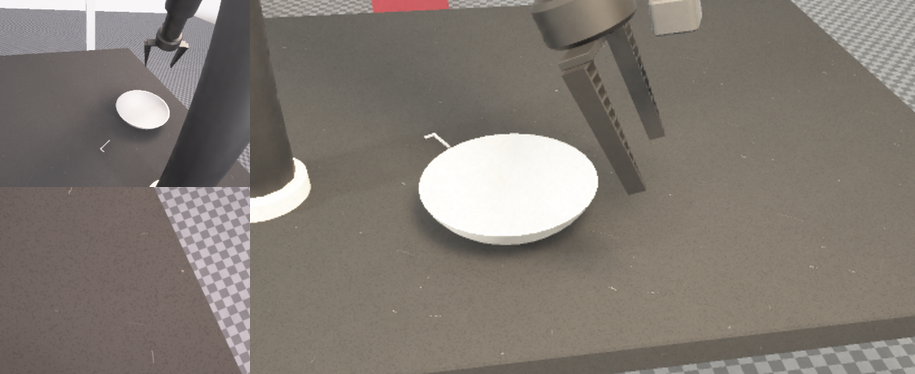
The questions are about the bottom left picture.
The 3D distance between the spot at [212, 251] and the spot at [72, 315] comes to 883 mm.
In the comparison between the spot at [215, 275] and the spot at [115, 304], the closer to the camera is the spot at [115, 304].
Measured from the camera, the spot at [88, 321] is 221 mm away.
